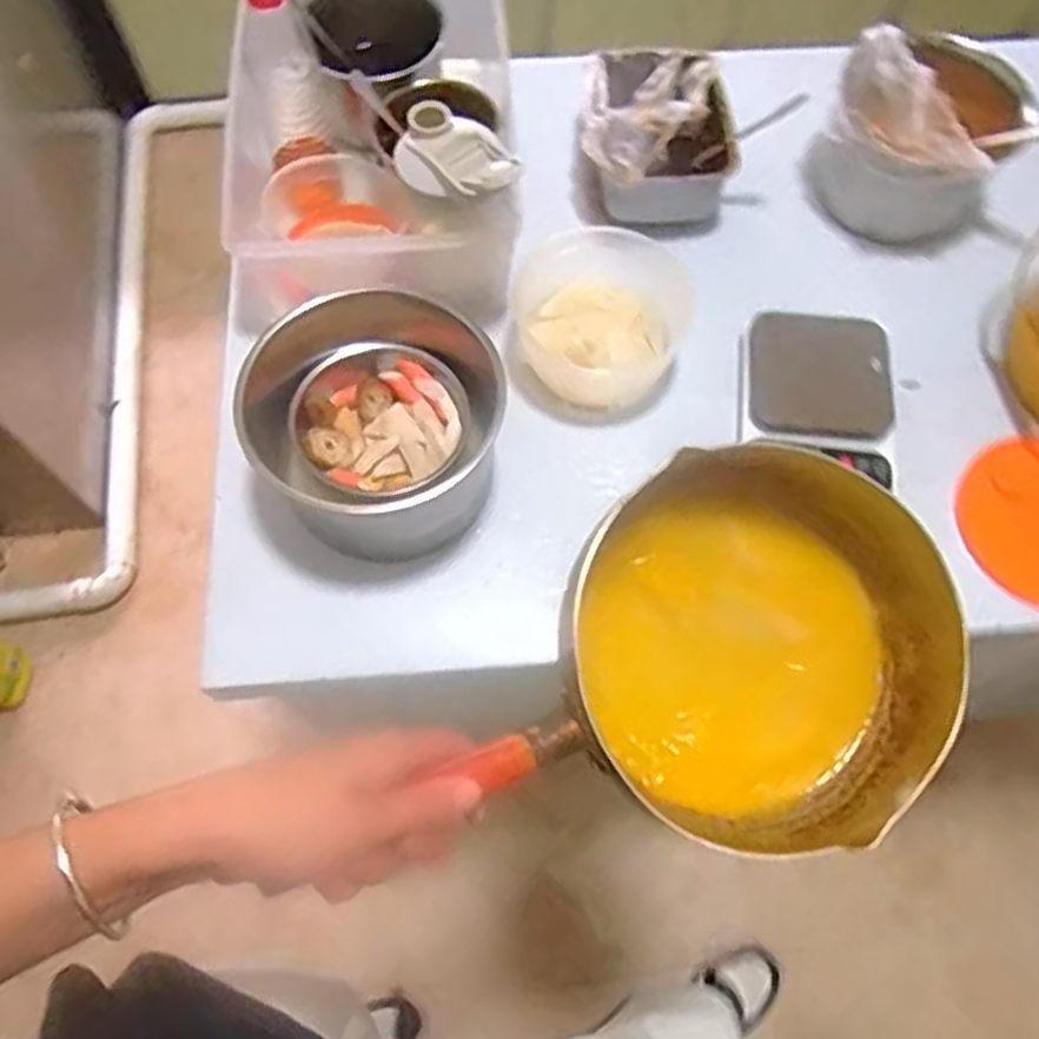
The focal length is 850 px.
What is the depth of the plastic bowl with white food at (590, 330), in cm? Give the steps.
Edges: (601, 226), (601, 411)
Physical size ~ 16.7 cm
Apparent size = 411 - 226 = 185 px
Depth = focal length * physical size / apparent size = 850 * 16.7 / 185 = 76.7 cm
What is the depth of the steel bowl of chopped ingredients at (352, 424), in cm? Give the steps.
Edges: (232, 413), (504, 413)
Physical size ~ 22.1 cm
Apparent size = 504 - 232 = 272 px
Depth = focal length * physical size / apparent size = 850 * 22.1 / 272 = 69.1 cm
